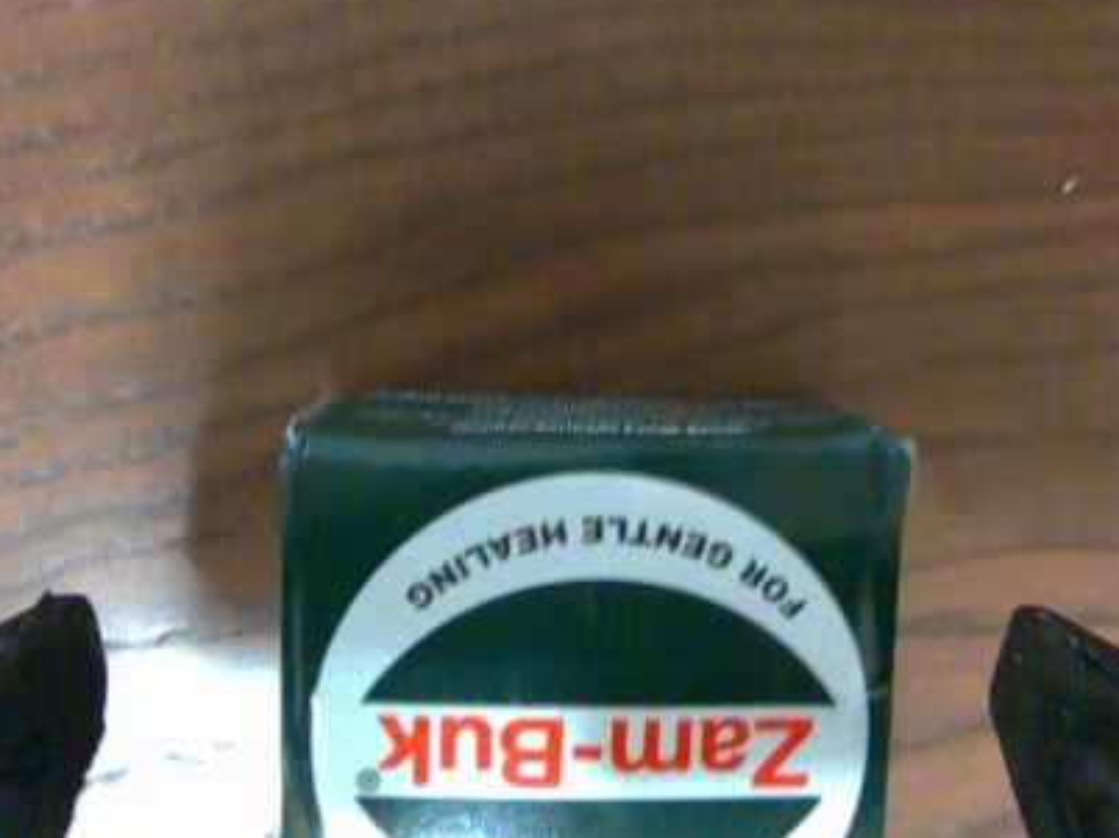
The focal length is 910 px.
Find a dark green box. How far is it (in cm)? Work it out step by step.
Location: (594, 572)
Edges: (285, 620), (894, 620)
Apparent span = 894 − 285 = 609 px
Physical span ≈ 6.0 cm
Distance from the camera = focal length × physical span ÷ apparent span = 910 × 6.0 ÷ 609 = 9.0 cm
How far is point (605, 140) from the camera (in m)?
0.109
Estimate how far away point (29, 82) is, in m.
0.107
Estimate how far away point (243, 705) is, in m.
0.115
